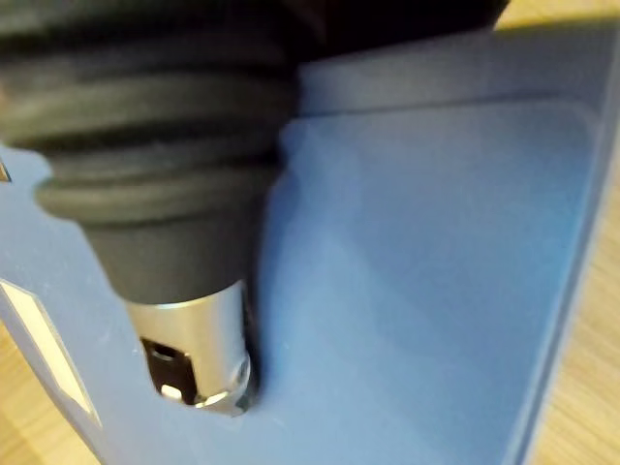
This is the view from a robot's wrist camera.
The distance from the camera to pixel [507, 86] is 6.0 cm.
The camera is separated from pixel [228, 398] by 13.0 cm.
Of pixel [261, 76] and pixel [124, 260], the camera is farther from pixel [124, 260].
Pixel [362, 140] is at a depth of 8.2 cm.
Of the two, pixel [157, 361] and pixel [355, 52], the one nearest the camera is pixel [355, 52].
